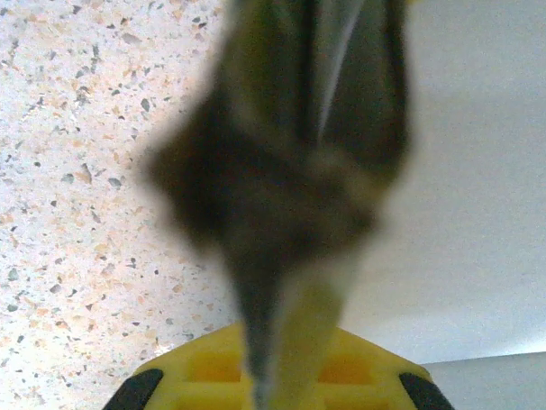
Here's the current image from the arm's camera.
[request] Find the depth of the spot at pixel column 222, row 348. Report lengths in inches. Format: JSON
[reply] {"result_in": 2.8}
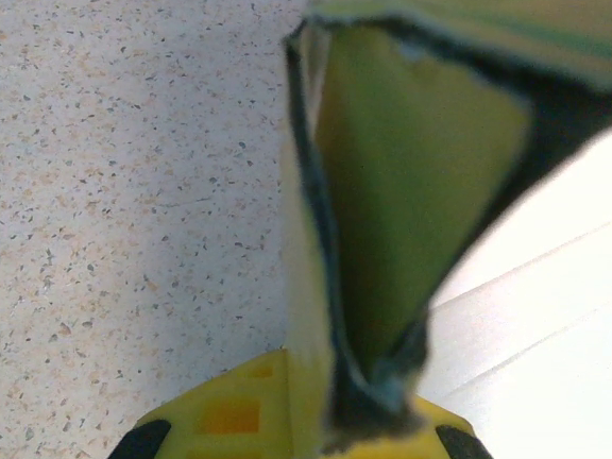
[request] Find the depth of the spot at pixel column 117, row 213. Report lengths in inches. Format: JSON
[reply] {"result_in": 7.9}
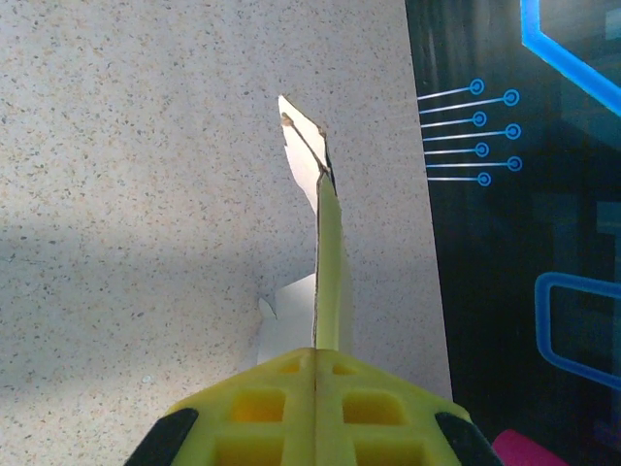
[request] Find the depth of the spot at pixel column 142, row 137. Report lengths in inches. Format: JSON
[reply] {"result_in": 12.8}
